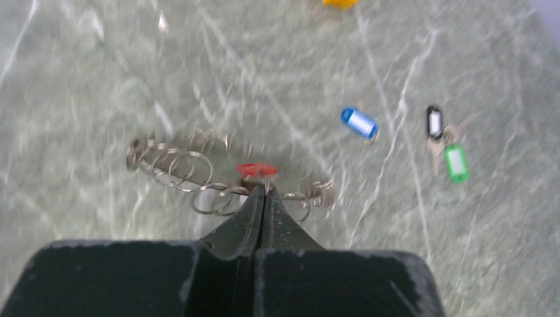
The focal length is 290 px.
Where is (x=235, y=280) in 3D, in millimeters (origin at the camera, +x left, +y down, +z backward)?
(7, 20, -48)

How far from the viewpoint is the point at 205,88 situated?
0.957 ft

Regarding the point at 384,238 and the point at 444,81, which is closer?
the point at 384,238

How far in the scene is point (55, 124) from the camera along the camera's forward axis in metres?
0.25

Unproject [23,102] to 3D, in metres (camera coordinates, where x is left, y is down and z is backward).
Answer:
(0.220, -0.049, -0.242)

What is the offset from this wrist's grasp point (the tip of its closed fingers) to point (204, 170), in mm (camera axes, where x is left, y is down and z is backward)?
(66, -7, -126)

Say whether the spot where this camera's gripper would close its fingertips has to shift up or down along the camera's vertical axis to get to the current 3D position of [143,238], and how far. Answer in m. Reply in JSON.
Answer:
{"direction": "down", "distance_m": 0.051}

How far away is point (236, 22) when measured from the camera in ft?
1.04

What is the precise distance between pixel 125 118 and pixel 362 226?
10.43 inches

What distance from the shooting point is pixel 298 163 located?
12.05 inches

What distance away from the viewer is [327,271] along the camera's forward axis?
0.104ft

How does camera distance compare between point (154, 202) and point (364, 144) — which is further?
point (364, 144)

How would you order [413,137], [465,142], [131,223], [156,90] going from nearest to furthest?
[131,223], [156,90], [413,137], [465,142]

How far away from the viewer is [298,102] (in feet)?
1.05

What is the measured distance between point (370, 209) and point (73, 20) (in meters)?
0.36

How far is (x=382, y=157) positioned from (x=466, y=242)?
0.15m

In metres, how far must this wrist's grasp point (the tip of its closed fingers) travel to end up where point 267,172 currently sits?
0.14

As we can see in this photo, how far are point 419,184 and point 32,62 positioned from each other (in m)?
0.42

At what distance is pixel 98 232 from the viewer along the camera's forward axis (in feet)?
0.79

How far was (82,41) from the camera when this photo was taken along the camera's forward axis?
0.870 ft

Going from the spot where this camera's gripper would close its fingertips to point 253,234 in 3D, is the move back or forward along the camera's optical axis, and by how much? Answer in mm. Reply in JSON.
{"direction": "back", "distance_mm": 61}

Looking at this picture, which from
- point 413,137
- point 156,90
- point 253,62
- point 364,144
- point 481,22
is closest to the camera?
point 156,90

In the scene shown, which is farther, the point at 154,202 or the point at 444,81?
the point at 444,81

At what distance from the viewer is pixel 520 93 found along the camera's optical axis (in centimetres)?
43.8

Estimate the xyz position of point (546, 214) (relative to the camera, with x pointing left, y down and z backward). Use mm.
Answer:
(-382, 78, -403)

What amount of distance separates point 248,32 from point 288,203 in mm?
194

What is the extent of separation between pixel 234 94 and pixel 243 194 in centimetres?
10.5
